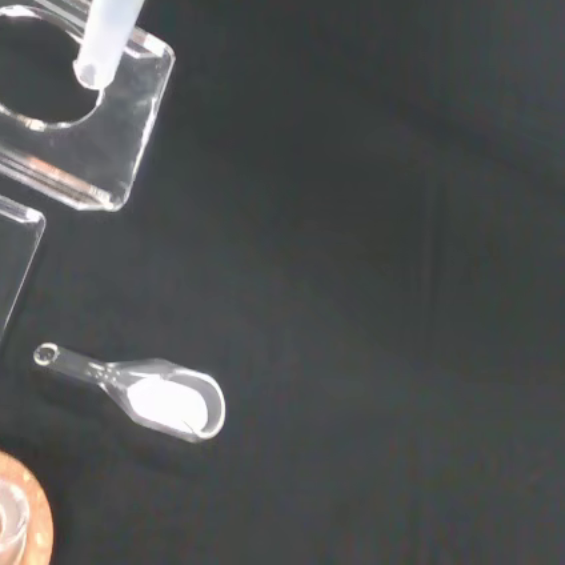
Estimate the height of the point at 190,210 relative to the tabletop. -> Its height is 0.0 inches.
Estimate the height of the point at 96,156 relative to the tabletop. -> Its height is 6.8 inches.
